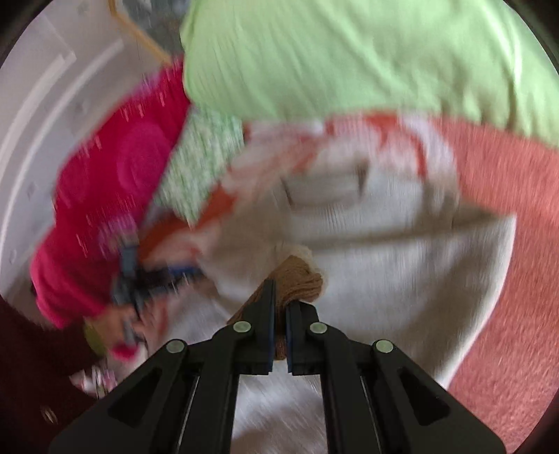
depth from camera for pixel (304, 386)
(in millimeters) No need to be exact. Leave out the unit.
184
Give me the depth of the sweater at (384, 244). (in millimeters) No need to be exact. Leave out the unit.
192
From this vantage point, how far off is the pink rose-patterned cover at (115, 196) (millimeters)? No need to be exact. Leave out the unit.
535
From this vantage point, how far off is pixel (227, 354) (millimeters)? No need to be exact. Leave out the unit.
62
